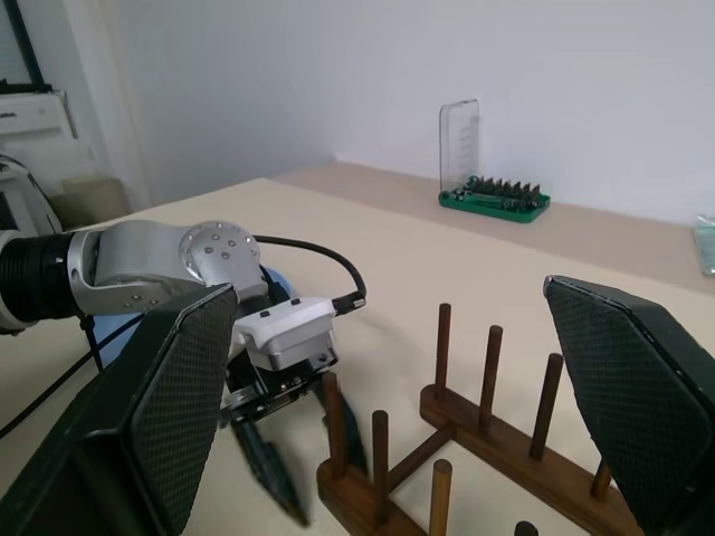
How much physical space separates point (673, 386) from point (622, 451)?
18 millimetres

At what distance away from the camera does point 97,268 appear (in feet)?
0.902

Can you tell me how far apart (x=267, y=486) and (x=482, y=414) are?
0.141 m

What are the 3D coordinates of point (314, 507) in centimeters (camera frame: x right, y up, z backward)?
(-2.2, -14.1, -25.9)

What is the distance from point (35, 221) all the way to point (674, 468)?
5.368 feet

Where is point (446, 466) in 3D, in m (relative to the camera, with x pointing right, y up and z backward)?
(0.041, -0.085, -0.190)

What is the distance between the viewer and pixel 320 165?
3.171 feet

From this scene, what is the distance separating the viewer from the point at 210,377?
0.274 feet

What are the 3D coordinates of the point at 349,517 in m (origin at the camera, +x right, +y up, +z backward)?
(-0.002, -0.136, -0.241)

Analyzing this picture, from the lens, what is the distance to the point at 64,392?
34.6 centimetres

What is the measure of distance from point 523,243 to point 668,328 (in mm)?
538

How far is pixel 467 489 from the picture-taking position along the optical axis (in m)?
0.265

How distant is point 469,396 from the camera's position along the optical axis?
332 millimetres

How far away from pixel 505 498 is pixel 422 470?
0.050 meters

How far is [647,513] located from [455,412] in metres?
0.241

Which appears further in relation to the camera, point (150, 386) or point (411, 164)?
point (411, 164)

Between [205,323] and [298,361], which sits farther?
[298,361]

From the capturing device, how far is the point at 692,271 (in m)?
0.489

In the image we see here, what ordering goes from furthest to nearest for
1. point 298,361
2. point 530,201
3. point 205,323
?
point 530,201
point 298,361
point 205,323

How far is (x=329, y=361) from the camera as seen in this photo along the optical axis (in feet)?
0.843

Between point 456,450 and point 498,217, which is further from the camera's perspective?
point 498,217

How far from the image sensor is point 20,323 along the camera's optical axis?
27.8 cm

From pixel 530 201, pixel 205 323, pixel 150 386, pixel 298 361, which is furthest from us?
pixel 530 201
